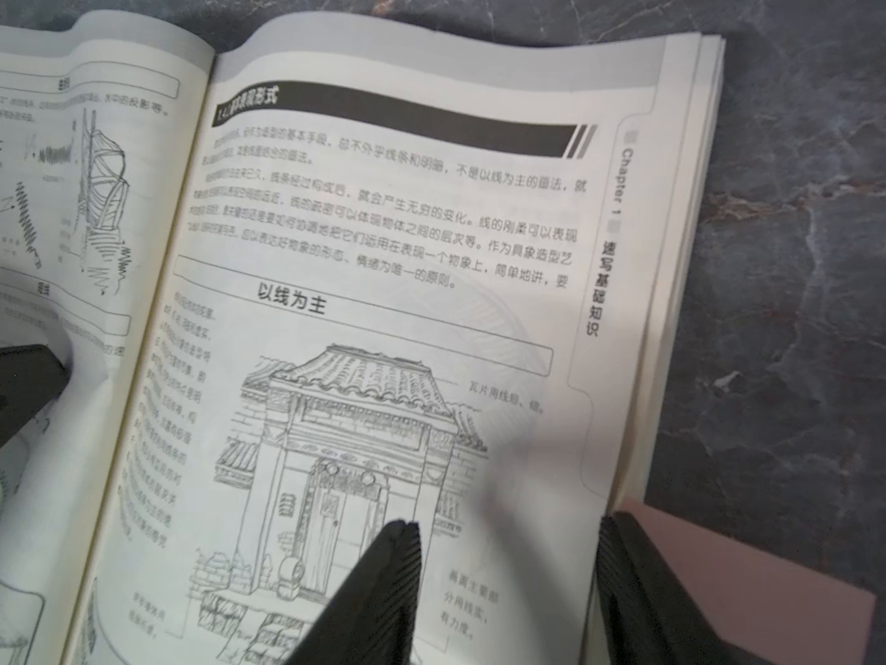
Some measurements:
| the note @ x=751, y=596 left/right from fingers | right: 5.7cm |
